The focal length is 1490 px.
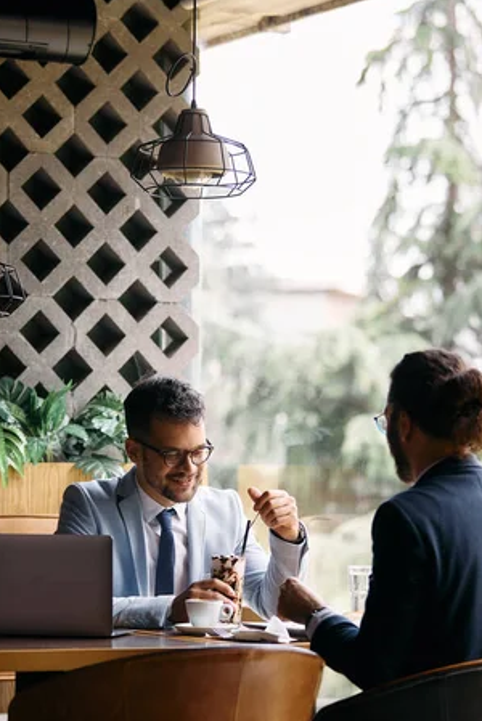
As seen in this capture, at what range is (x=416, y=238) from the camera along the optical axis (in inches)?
175

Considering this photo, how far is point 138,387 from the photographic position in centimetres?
328

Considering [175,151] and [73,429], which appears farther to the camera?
[73,429]

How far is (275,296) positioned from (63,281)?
71 centimetres

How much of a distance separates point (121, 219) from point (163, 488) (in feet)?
6.61

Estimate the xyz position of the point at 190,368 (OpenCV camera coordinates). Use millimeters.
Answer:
(-177, 28, 5227)

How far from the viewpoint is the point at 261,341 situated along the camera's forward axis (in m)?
5.01

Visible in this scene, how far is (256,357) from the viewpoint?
16.5ft

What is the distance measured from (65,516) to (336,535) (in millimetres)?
1532

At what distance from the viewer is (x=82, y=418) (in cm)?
488

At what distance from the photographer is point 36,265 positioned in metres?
5.06

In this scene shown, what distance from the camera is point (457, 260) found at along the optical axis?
4291mm

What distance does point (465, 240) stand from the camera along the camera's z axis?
4.27 meters

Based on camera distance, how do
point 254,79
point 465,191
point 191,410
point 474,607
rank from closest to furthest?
point 474,607 → point 191,410 → point 465,191 → point 254,79

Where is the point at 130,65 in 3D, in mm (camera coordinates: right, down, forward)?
(-378, -1015, 5146)

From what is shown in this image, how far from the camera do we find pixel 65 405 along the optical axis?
4.78 meters

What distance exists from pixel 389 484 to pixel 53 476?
1.03 meters

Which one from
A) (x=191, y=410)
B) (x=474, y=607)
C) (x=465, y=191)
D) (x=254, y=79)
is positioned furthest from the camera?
(x=254, y=79)

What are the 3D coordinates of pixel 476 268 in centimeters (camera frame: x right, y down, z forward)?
(66, -26, 422)

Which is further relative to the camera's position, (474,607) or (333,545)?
(333,545)

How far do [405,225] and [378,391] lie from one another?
0.51 meters

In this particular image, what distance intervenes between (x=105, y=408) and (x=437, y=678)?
9.16 feet
